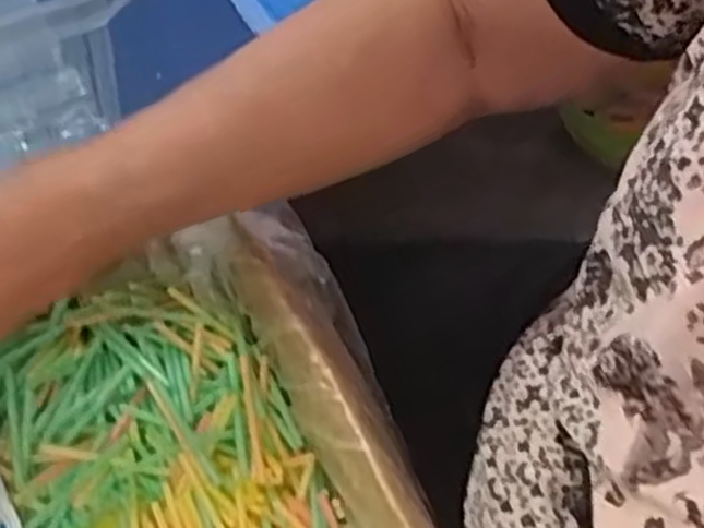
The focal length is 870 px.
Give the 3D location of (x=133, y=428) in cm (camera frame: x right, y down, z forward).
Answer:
(-9.9, 7.4, 40.3)

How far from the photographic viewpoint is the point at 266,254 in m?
0.389

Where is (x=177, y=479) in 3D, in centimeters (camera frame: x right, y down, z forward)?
(-7.6, 9.3, 38.8)

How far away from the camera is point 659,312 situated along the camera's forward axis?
0.827ft

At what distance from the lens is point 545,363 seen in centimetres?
34.8

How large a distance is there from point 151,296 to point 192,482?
0.101m

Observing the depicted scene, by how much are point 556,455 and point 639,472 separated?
5.1cm

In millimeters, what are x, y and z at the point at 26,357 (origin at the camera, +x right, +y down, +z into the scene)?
(-155, 44, 419)

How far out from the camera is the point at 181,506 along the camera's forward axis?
384mm

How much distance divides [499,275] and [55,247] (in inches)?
9.47

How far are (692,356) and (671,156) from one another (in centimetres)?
5.6

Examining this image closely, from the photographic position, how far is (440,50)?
34.7cm

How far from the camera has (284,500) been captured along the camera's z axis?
1.236ft

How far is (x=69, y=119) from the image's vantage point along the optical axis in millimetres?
504

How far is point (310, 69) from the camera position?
0.343 m

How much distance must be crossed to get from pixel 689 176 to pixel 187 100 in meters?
0.202

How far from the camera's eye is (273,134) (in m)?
0.344
